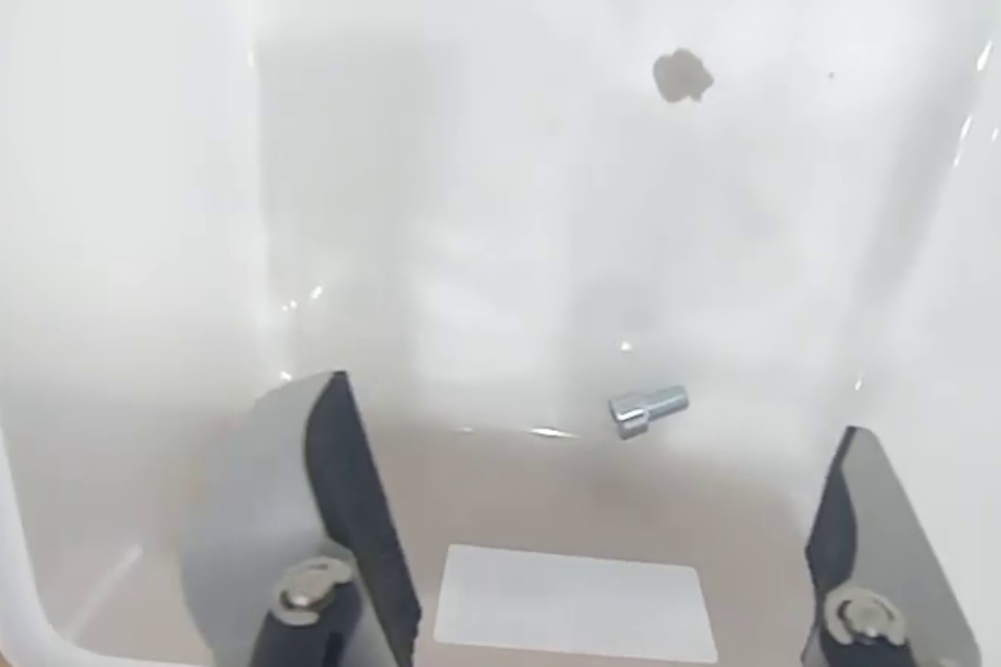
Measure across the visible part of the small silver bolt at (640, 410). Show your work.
Actual size ≈ 2.3 cm
Endpoints: (613, 421), (687, 394)
Size in pixels = √((687 - 613)² + (421 - 394)²) = 79 px
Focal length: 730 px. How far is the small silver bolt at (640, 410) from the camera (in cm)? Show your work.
Distance from the camera = focal length · actual size / size in pixels = 730 · 2.3 / 79 = 21.3 cm
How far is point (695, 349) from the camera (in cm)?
20.5
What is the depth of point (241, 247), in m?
0.183
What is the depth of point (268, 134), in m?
0.172
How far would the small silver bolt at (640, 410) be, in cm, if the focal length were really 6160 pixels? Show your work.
Distance from the camera = focal length · actual size / size in pixels = 6160 · 2.3 / 79 = 179.3 cm
